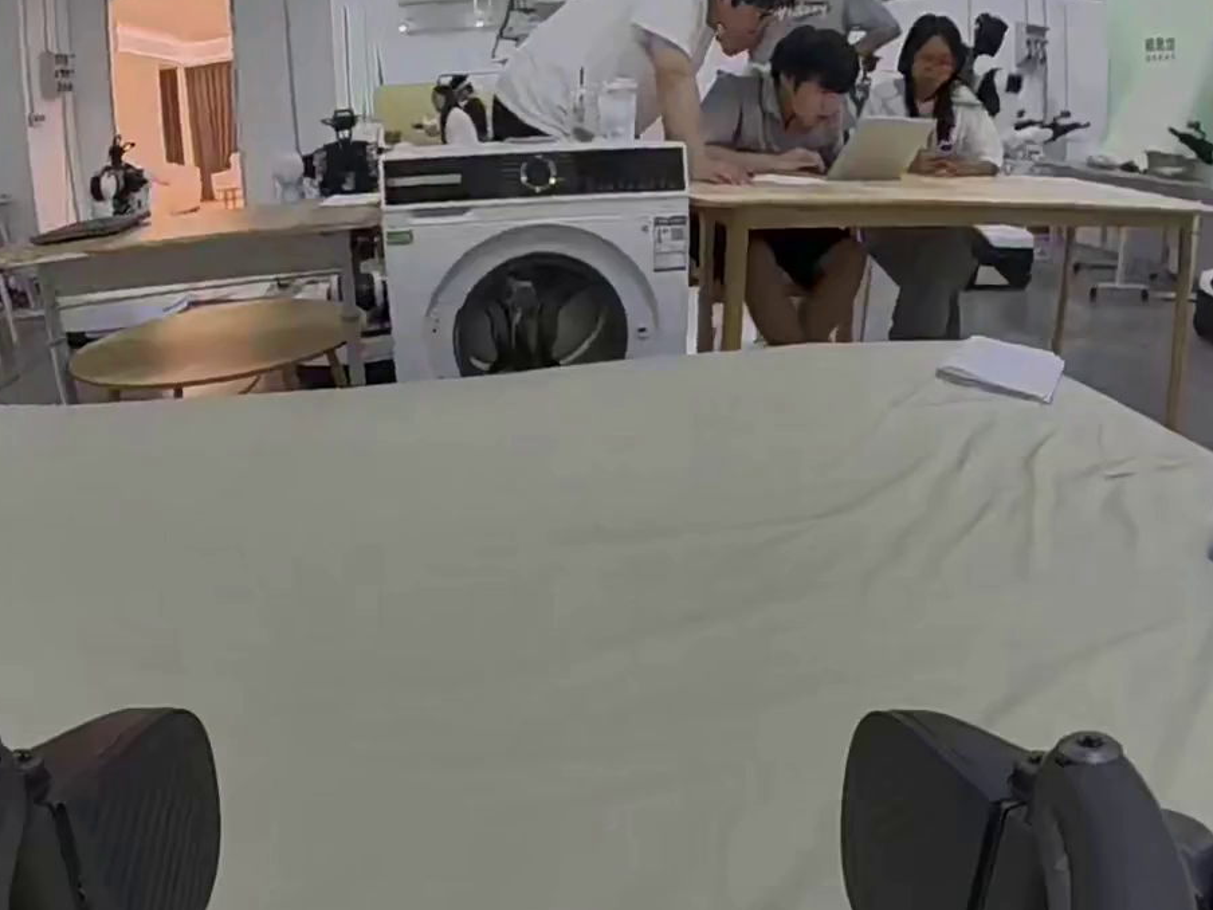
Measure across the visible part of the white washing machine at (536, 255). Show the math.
Physical size ≈ 57.9 cm
Endpoints: (385, 265), (687, 247)
Apparent size = √((687 - 385)² + (265 - 247)²) = 303 px
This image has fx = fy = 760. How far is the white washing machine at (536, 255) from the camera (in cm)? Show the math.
Depth = focal length · physical size / apparent size = 760 · 57.9 / 303 = 145.2 cm
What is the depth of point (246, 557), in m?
0.564
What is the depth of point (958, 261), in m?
2.104
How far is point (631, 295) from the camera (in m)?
1.472
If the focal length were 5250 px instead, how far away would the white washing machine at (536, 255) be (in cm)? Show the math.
Depth = focal length · physical size / apparent size = 5250 · 57.9 / 303 = 1003.2 cm
